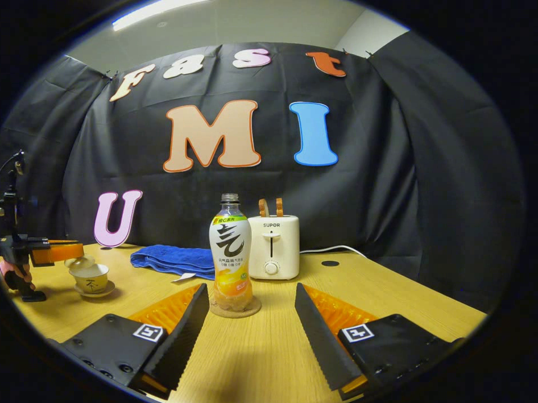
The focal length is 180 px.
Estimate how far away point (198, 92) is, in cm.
72.7
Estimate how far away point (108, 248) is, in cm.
64.2
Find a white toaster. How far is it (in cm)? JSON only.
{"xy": [274, 229], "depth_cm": 39.3}
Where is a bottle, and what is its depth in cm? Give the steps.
Position in the image: (229, 232)
Endpoints: (212, 252), (249, 252)
Apparent span = 249 - 212 = 37 px
True span ≈ 5.4 cm
Distance from the camera = focal length · true span / apparent span = 180 · 5.4 / 37 = 26.3 cm
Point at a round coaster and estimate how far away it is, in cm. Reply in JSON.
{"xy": [254, 306], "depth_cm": 27.3}
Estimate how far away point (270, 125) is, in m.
0.70
